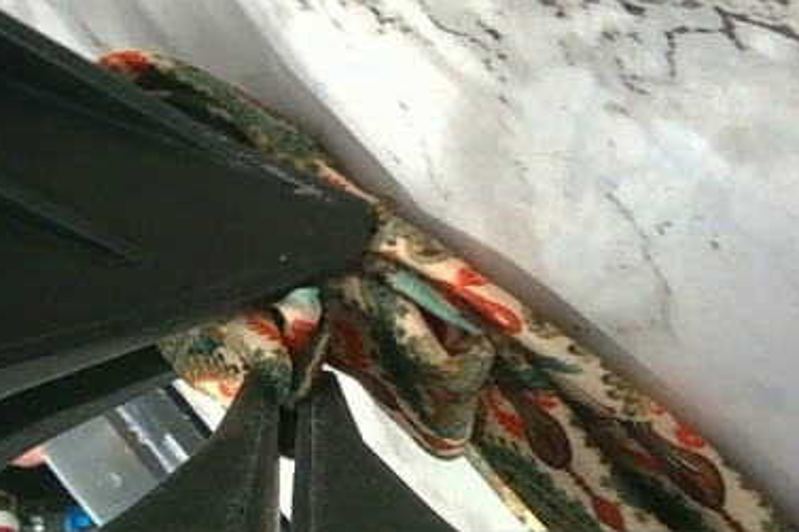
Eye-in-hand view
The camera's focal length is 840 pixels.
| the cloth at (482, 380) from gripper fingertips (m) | 0.032 |
